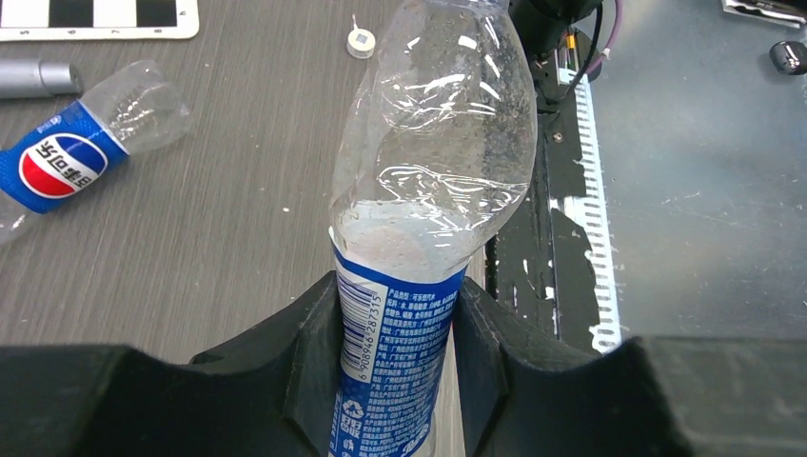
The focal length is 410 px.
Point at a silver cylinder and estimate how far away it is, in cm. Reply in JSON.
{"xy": [33, 77], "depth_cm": 34.2}
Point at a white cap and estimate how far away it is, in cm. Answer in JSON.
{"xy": [360, 40], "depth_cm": 44.1}
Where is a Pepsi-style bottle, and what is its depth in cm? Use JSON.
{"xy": [61, 157], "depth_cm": 29.8}
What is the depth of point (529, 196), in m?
0.43
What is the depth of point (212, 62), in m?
0.41
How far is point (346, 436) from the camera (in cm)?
13.1
